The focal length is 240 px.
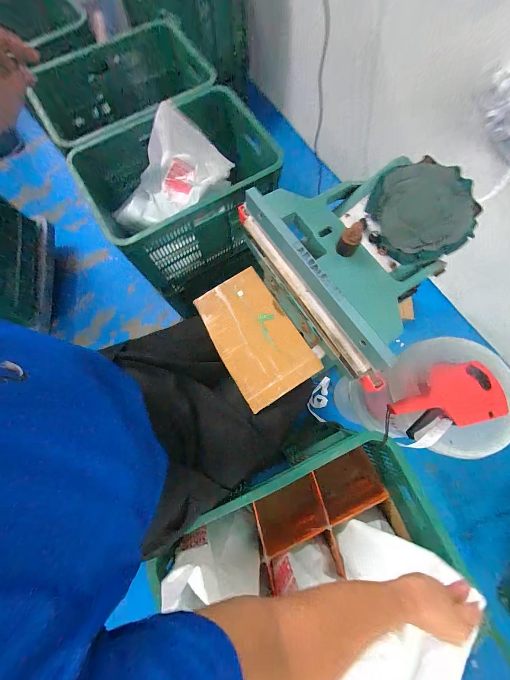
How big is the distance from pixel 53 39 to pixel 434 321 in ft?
7.022

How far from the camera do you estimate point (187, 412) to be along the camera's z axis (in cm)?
43.6

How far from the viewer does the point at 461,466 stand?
1.103 m

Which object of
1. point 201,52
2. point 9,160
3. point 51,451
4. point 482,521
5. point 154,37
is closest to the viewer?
point 51,451

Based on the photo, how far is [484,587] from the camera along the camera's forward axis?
917 mm

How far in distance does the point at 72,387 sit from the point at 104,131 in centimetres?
94.5

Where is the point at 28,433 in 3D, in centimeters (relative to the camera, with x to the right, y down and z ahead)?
(-17.2, 7.1, 18.3)

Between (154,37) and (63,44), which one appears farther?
(63,44)

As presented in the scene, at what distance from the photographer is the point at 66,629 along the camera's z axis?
0.133 m

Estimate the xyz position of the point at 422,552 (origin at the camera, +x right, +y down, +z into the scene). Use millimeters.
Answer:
(302, 383, 433)

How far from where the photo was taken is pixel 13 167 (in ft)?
4.138

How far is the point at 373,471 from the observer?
693 mm

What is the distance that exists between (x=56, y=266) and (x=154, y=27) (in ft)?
3.241

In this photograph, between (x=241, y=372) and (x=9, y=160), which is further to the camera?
(x=9, y=160)

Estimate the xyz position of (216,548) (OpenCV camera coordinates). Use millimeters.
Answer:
(-84, 448, 518)

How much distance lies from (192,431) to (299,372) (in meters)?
0.237

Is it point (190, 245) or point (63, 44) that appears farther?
point (63, 44)

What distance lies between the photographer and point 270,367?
0.505m

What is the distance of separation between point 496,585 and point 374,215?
4.670 feet

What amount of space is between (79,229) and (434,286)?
6.078 feet

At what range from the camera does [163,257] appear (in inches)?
27.08

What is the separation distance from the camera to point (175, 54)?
0.774 metres

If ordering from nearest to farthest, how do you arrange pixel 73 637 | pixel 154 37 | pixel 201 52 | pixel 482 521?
pixel 73 637 < pixel 201 52 < pixel 154 37 < pixel 482 521
